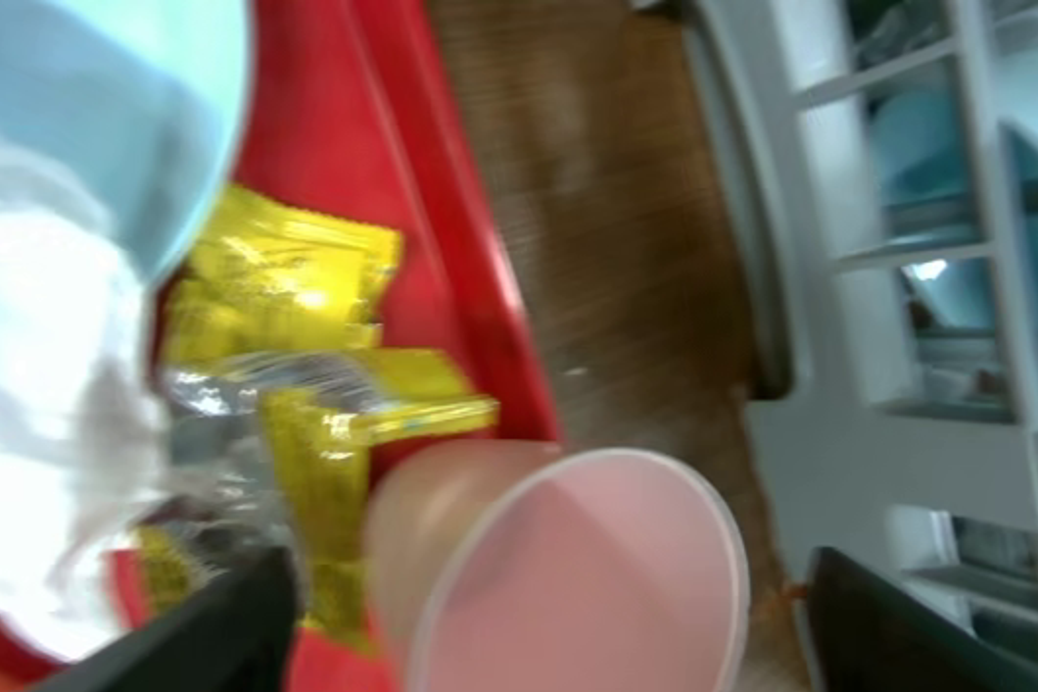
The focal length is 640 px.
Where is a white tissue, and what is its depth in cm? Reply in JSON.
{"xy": [44, 408], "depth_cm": 11.2}
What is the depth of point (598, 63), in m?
0.221
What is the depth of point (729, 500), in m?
0.256
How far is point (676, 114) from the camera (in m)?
0.238
